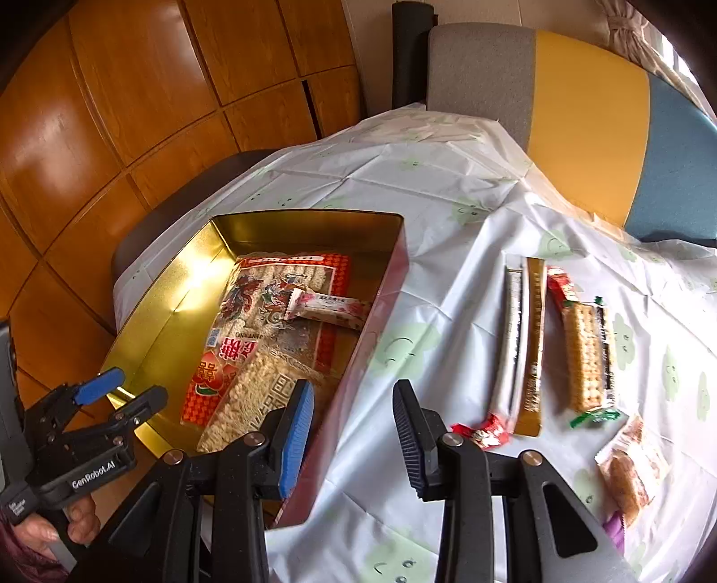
[request] Which one's nearer, the tabletop at [448, 202] or the surface at [138, 213]?
[reply] The tabletop at [448, 202].
[request] In this image, is the surface at [452, 246] over 100 millimetres away from the camera? (Y/N)
[reply] Y.
[request] Determine whether the surface at [279, 317] is positioned farther from the camera than the surface at [414, 383]. (Y/N)
[reply] Y.
[request] Along the viewing direction, how far away is the surface at [418, 117]? I need it in mm.
[reply] 612 millimetres.
[request] How far off is the surface at [504, 341] from whoever took this picture? I need it in mm.
[reply] 195 millimetres.
[request] What depth would a depth sensor at the camera report for the surface at [468, 447]? I need it in mm.
[reply] 70 millimetres.
